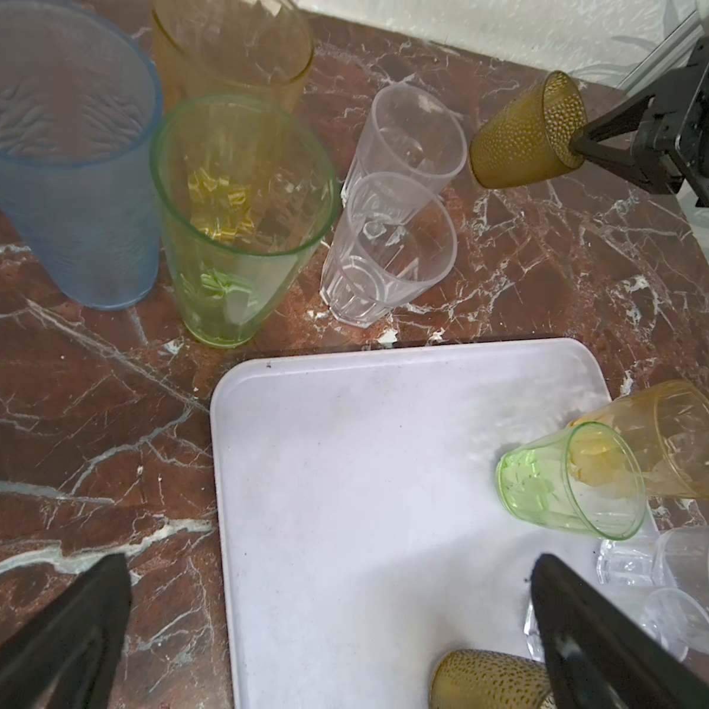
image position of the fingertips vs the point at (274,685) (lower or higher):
higher
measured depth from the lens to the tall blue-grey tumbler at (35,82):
19.0 cm
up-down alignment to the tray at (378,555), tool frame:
down: 15.9 cm
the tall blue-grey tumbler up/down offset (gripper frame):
up: 11.0 cm
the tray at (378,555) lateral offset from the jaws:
right: 3.2 cm
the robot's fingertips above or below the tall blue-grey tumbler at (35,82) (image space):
below
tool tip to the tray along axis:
12.8 cm
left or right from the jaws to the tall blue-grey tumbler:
left
